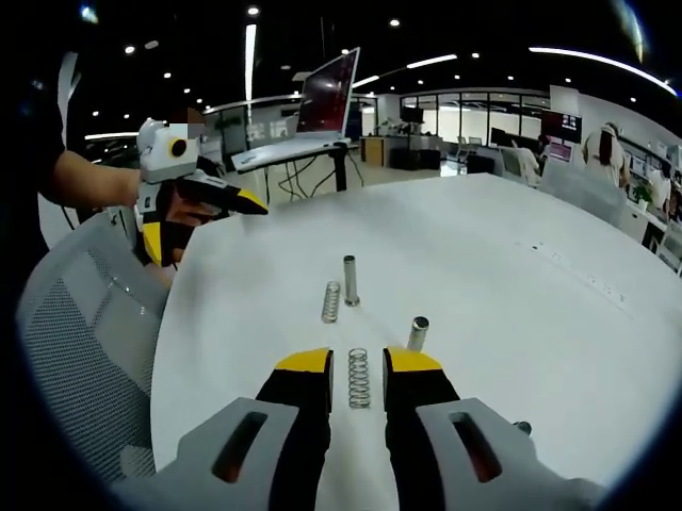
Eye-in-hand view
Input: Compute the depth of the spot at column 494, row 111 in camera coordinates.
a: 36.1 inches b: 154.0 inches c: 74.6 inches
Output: b
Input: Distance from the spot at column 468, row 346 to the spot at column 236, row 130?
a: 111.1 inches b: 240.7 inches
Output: b
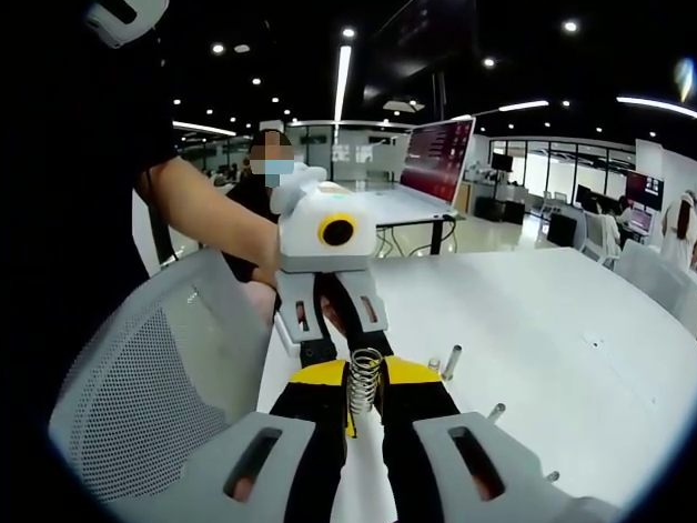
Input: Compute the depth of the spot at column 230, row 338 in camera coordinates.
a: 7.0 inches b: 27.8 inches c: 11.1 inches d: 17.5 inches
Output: c
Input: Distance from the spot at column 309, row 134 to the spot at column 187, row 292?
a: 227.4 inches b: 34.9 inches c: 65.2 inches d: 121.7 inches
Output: a
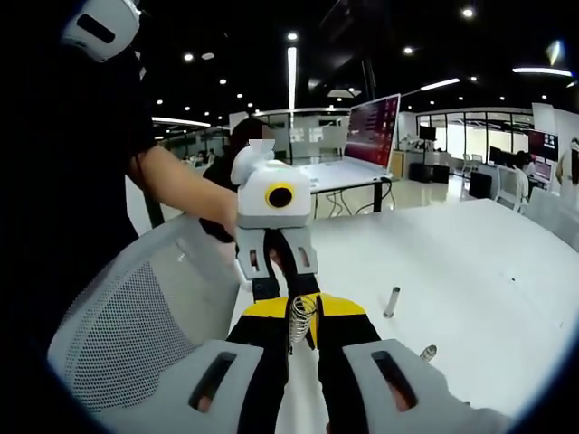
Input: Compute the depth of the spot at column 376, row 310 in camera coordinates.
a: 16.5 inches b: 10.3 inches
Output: b
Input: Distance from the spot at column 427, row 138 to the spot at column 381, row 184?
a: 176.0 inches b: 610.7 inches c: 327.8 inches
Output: a
